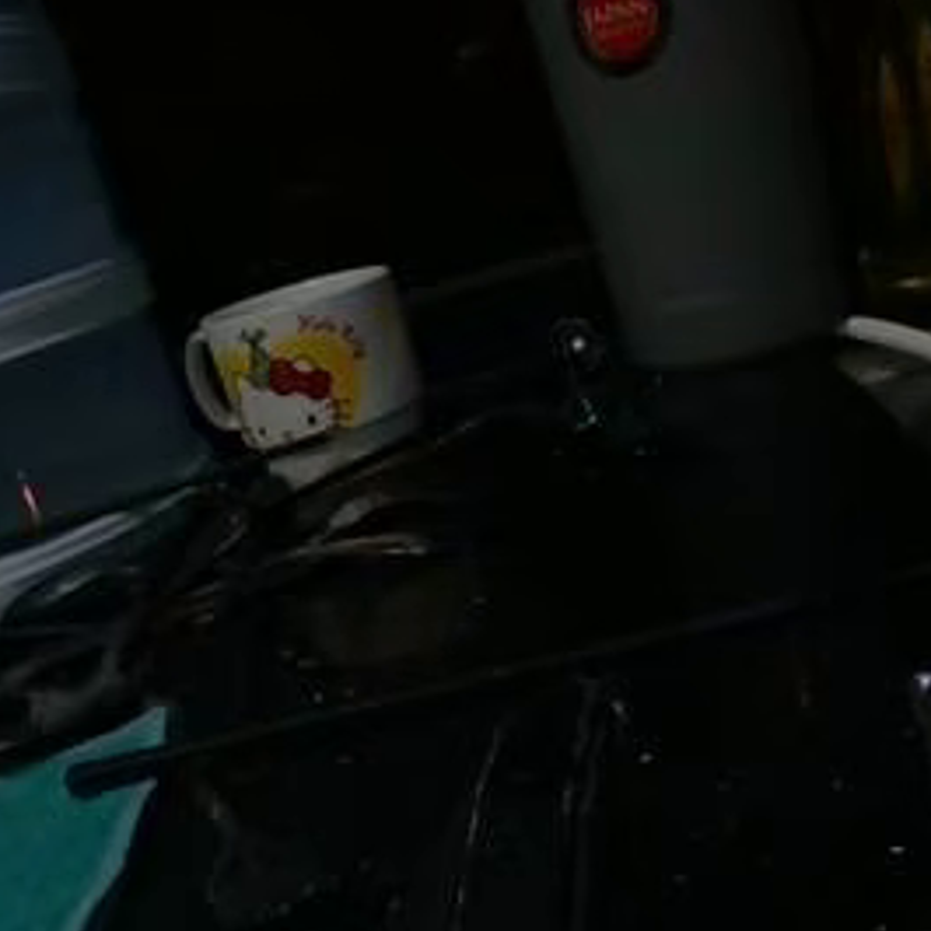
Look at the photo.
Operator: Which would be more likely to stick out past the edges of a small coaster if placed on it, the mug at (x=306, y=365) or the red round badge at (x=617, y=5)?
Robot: the mug
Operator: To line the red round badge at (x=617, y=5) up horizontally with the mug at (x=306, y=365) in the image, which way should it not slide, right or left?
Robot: right
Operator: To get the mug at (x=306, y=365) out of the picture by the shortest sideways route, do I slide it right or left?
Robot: left
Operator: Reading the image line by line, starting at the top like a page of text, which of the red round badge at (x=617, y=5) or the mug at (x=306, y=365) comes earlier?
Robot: the red round badge
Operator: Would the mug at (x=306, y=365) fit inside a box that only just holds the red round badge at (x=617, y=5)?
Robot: no
